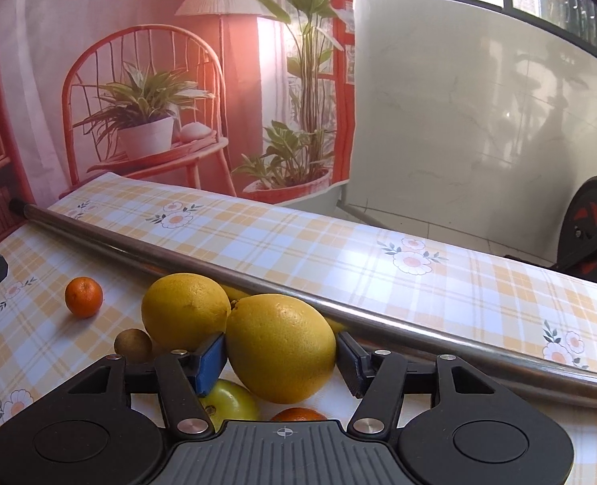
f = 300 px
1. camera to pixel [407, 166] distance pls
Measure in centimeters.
115.1 centimeters
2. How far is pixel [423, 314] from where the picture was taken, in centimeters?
21.8 centimeters
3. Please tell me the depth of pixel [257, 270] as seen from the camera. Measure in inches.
10.4 inches
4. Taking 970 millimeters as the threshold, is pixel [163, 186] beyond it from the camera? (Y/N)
N
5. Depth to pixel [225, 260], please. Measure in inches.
10.9 inches
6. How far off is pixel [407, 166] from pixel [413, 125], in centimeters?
17.7 centimeters
